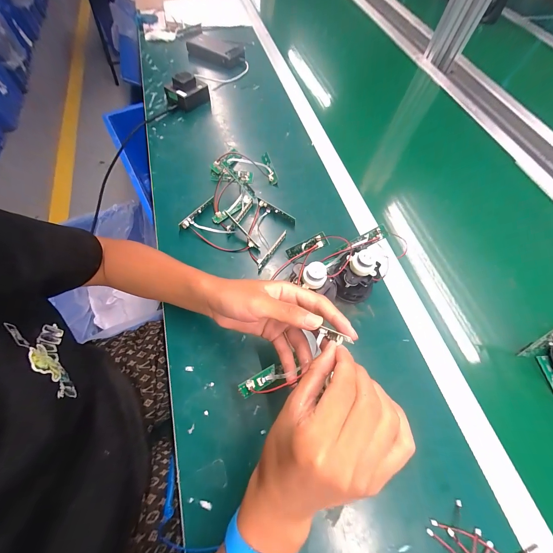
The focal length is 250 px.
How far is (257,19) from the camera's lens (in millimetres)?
750

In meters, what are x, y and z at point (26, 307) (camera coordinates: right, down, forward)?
(-0.256, 0.032, 0.258)

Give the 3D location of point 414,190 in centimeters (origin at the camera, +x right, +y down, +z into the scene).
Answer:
(64.6, -40.4, 117.8)

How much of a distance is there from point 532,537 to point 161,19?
4.344 feet

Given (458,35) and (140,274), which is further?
(458,35)

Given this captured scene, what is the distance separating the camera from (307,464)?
15.9 centimetres

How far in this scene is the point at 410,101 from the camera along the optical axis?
2.909 feet

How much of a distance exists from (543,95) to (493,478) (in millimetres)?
1858

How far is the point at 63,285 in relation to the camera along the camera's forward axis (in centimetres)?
30.4

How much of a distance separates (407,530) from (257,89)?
84.9 centimetres

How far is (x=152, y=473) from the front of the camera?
0.427m

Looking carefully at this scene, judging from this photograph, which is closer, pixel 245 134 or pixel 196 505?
pixel 196 505

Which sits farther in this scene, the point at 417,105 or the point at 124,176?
the point at 124,176

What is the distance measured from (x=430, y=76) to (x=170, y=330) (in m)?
1.001

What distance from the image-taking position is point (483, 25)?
864mm

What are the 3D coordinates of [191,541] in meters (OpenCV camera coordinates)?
(-0.088, 0.274, 0.263)

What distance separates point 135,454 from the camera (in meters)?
0.384

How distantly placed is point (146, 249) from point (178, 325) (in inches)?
4.73

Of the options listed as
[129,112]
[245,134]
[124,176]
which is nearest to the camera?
[245,134]

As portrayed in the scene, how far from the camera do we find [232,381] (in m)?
0.339

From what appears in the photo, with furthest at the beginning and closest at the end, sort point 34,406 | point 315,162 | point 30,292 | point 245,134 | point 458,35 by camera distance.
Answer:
point 458,35, point 245,134, point 315,162, point 30,292, point 34,406

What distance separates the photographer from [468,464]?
310 mm

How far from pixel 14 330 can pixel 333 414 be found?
0.292 metres
